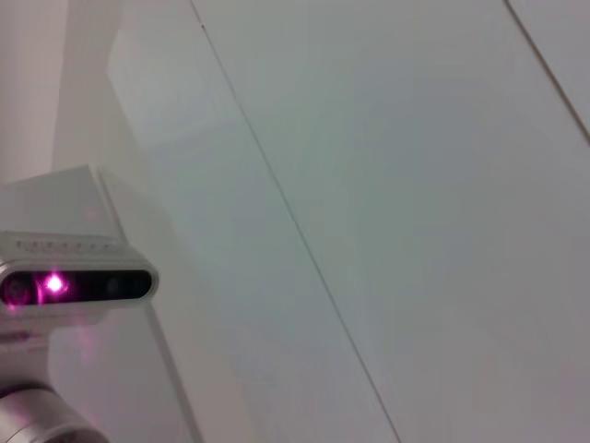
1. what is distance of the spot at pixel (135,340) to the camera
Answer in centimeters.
Around 133.9cm
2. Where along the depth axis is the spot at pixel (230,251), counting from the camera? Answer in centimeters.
Around 85.2cm
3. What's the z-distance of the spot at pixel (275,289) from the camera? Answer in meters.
Around 0.767m
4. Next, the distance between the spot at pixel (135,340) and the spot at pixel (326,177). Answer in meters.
Around 0.905m
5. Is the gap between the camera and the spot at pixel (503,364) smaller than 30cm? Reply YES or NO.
NO
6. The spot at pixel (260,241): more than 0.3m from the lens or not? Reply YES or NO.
YES
